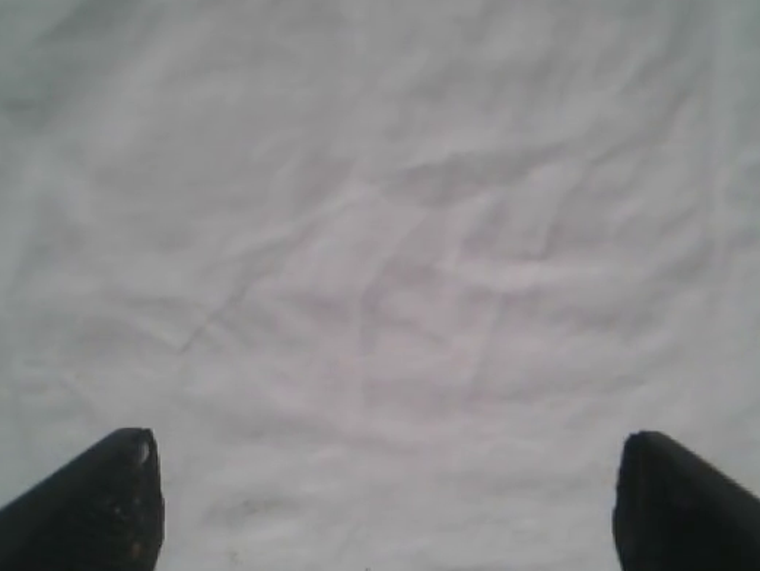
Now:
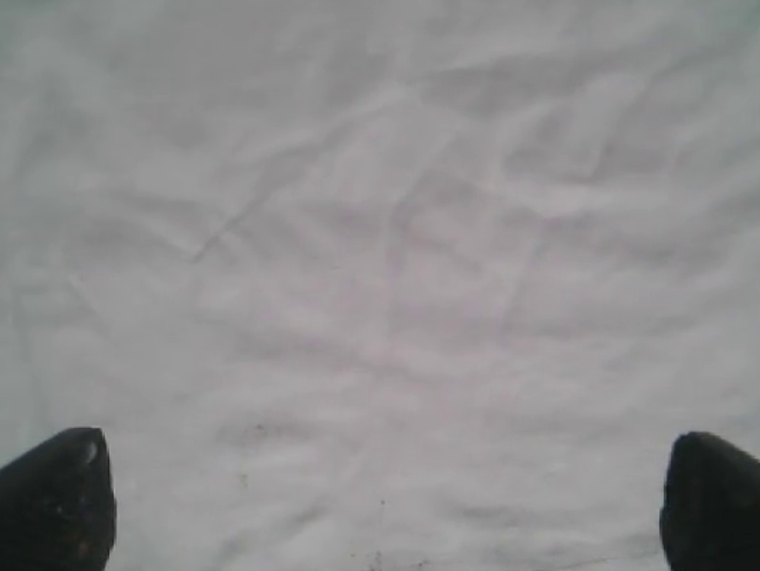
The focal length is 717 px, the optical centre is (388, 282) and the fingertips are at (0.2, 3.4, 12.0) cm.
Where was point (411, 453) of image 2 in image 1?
[392, 520]
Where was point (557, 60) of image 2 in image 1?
[501, 155]
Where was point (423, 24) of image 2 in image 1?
[382, 130]
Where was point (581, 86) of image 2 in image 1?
[525, 176]
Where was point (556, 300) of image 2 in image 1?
[516, 367]
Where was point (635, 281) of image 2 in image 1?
[585, 346]
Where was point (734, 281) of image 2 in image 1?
[674, 342]
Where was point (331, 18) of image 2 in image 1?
[300, 130]
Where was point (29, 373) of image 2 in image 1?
[27, 466]
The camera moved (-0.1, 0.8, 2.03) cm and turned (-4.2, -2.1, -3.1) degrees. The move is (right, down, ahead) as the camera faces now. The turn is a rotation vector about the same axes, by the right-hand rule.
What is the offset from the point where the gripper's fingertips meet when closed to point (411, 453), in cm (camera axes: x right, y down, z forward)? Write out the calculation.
In image 1: (392, 520)
Lens distortion: small, but the point shifts too little to triangulate reliably
Estimated depth ~ 23.5 cm
Right of the camera = (x - centre x) * depth / focal length = (411 - 388) * 23.5 / 717 = 0.8 cm
Down from the camera = (y - centre y) * depth / focal length = (453 - 282) * 23.5 / 717 = 5.6 cm
Offset = (right, down, depth) - fingertips = (0.8, 5.6, 23.5) - (0.2, 3.4, 12.0) = (0.6, 2.2, 11.5) cm
Would closing now pinch that exact spot? no
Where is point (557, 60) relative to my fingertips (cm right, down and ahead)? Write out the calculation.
In image 1: (501, 155)
Lens distortion: small
Corrected for the turn = (501, 155) rotated by (4.2, 2.1, 3.1) degrees = (538, 106)
Disparity in y = 106 - 60 = 46 px
Pixels from centre = 106 - 282 = -176 px
Depth = (focal length * move down - pixels from centre * move ahead) / disparity = (717 * 0.8 - (-176) * 2.03) / 46 = (573.6 - (-357.28)) / 46 = 930.88 / 46 = 20.2 cm
Right of the camera = (x - centre x) * depth / focal length = (557 - 388) * 20.2 / 717 = 4.8 cm
Down from the camera = (y - centre y) * depth / focal length = (60 - 282) * 20.2 / 717 = -6.3 cm
Offset = (right, down, depth) - fingertips = (4.8, -6.3, 20.2) - (0.2, 3.4, 12.0) = (4.6, -9.7, 8.2) cm
Would closing now pinch that exact spot? no
